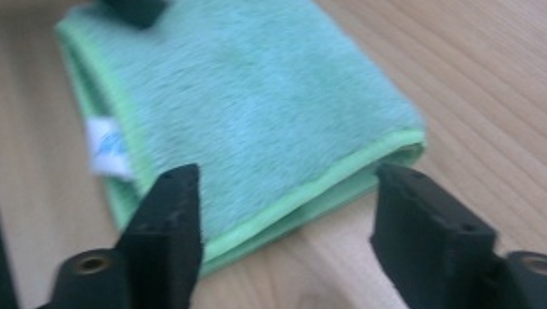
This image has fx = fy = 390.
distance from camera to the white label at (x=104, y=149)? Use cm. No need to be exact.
16 cm
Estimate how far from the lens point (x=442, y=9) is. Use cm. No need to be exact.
22 cm
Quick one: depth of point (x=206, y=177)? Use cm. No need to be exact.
15 cm
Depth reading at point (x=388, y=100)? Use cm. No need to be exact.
16 cm
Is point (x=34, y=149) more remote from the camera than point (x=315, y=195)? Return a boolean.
true
